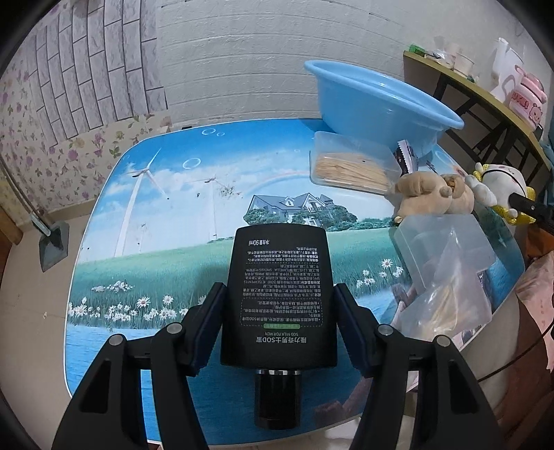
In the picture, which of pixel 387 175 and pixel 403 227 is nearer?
pixel 403 227

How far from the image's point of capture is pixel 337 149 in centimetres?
18.8

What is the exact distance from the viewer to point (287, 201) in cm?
18.4

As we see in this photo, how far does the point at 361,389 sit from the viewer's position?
3.73 inches

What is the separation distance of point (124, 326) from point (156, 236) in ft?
0.256

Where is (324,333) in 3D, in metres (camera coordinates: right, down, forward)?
(0.022, 0.049, 0.092)

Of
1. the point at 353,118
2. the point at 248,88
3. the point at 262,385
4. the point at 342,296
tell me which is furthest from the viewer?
the point at 248,88

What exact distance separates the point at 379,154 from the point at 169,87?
70.7 cm

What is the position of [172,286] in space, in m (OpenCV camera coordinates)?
(-0.073, 0.037, 0.130)

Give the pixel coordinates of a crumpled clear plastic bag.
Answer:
(450, 305)

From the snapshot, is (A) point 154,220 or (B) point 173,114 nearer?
(A) point 154,220

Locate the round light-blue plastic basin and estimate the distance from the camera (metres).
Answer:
[381, 100], 0.169 metres

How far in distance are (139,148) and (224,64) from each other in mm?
499

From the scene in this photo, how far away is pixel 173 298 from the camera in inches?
4.92

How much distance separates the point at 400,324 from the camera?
0.116 m

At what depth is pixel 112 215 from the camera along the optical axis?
16.5 cm

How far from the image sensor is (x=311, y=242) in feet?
0.410

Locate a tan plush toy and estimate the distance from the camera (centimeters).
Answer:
(429, 194), 15.1 centimeters

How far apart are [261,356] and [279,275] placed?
0.142 feet

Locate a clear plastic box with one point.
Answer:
[447,249]

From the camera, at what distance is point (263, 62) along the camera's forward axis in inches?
20.98
